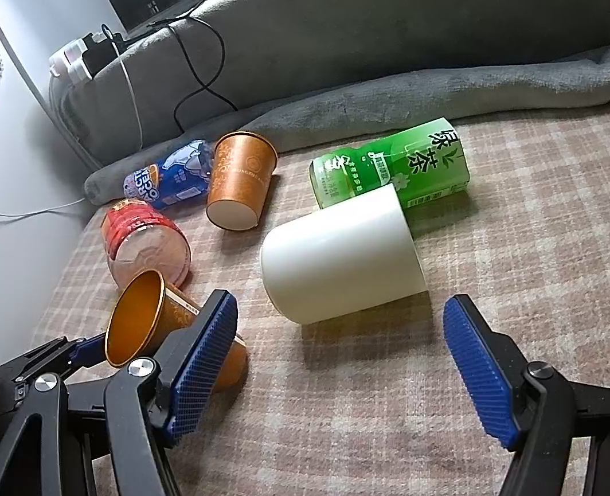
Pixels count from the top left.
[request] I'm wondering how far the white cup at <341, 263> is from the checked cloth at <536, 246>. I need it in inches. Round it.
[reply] Straight line: 6 in.
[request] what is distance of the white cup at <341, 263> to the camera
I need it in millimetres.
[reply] Estimated at 201 mm.
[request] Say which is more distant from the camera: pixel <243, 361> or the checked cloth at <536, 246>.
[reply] Pixel <243, 361> is the more distant one.
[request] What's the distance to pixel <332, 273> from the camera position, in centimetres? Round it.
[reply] The camera is 20 cm from pixel <332, 273>.
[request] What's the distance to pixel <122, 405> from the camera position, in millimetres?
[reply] 66 mm from the camera.
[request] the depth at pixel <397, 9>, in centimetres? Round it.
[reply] It's about 29 cm away.
